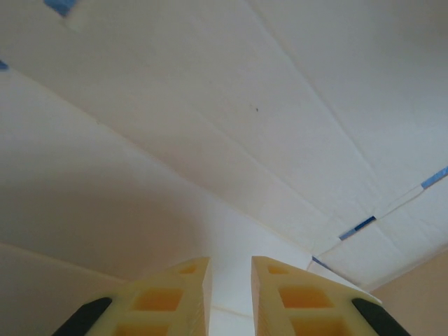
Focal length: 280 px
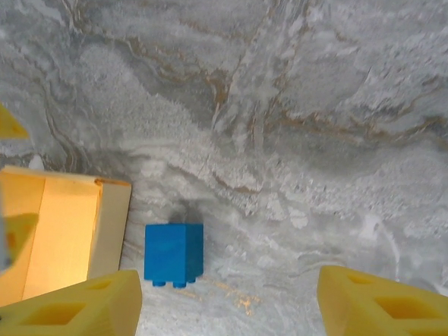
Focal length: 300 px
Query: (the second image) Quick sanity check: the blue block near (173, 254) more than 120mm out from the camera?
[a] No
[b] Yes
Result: [b] Yes
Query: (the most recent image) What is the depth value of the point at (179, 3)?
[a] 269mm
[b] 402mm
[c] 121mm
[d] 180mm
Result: [a] 269mm
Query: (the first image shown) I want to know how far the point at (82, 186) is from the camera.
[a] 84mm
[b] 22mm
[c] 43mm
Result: [a] 84mm
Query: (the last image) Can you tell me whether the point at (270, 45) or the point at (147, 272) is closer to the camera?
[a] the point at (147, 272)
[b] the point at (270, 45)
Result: [a] the point at (147, 272)
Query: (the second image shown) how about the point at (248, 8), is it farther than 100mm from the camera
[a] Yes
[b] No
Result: [a] Yes
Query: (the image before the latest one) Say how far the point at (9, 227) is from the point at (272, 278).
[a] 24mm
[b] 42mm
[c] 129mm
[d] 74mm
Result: [d] 74mm
